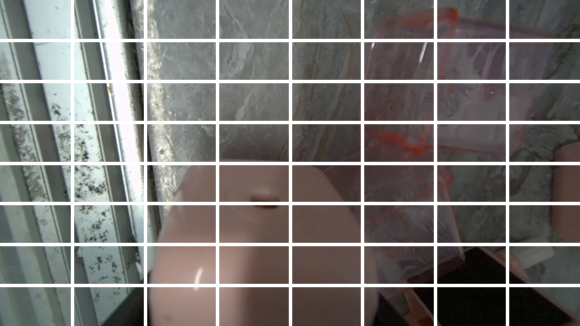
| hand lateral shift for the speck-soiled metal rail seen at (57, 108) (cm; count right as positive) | -9.3 |
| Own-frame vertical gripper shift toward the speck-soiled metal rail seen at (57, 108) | up |
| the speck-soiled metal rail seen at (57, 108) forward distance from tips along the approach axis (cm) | 4.4 |
